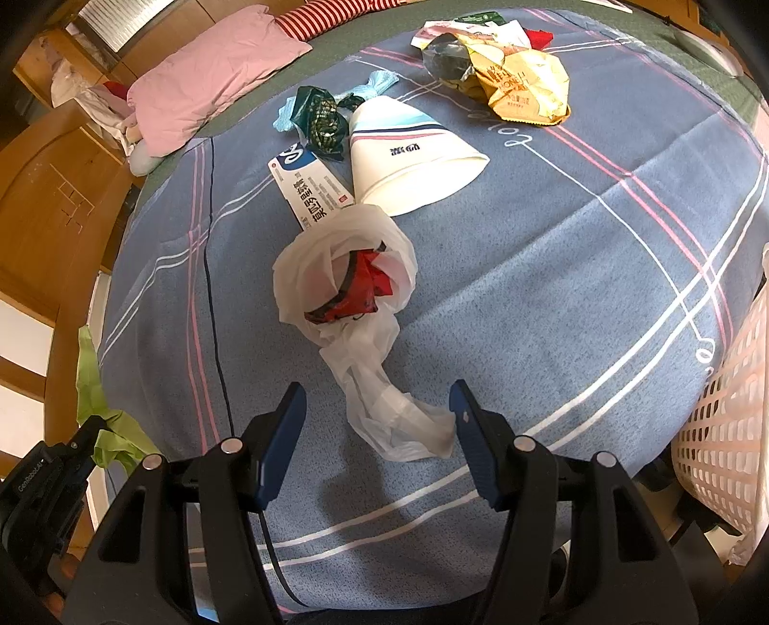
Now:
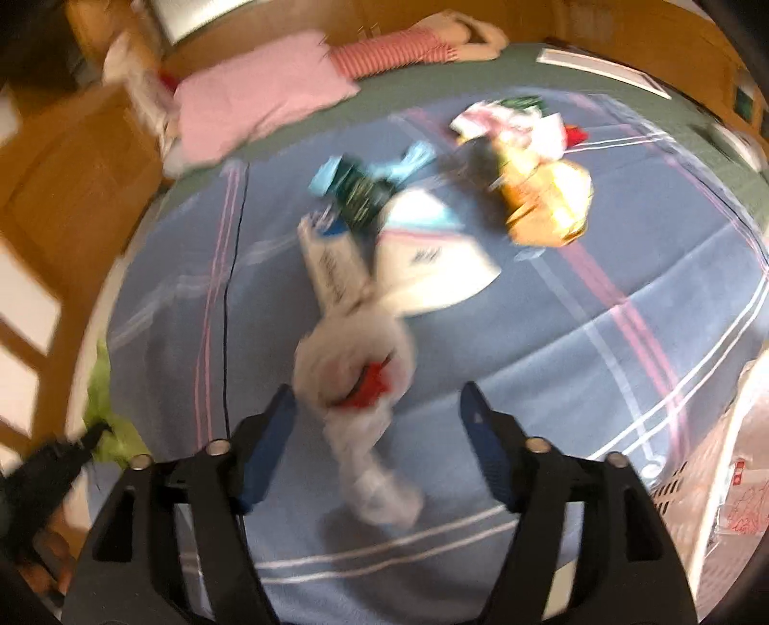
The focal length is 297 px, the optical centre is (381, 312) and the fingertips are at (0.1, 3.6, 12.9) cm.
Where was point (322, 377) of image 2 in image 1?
[306, 288]
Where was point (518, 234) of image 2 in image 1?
[501, 117]
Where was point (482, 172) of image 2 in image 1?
[451, 73]
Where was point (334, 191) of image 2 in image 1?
[297, 120]
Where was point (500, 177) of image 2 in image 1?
[469, 66]
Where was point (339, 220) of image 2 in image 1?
[307, 152]
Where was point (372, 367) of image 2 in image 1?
[360, 256]
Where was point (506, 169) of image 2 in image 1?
[475, 57]
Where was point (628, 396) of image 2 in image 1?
[662, 270]
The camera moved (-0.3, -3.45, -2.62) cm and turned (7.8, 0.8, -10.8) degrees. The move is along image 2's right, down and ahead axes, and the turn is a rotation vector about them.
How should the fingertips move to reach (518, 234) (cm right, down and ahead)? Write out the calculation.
Same point in image 1: (501, 117)
Lens distortion: too large to triangulate
Depth by eye: about 19.9 cm
Right of the camera: about 10.2 cm
Down from the camera: about -5.8 cm
From the fingertips = (right, down, depth) - fingertips = (10.2, -5.8, 19.9) - (0.1, 3.6, 12.9) = (10.1, -9.4, 7.0) cm
Is that point where the fingertips would close? no
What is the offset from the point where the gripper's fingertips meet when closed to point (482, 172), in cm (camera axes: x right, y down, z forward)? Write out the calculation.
Same point in image 1: (451, 73)
Lens distortion: too large to triangulate
Depth by eye: about 22.2 cm
Right of the camera: about 8.7 cm
Down from the camera: about -12.0 cm
From the fingertips = (right, down, depth) - fingertips = (8.7, -12.0, 22.2) - (0.1, 3.6, 12.9) = (8.6, -15.6, 9.3) cm
Is that point where the fingertips would close? no
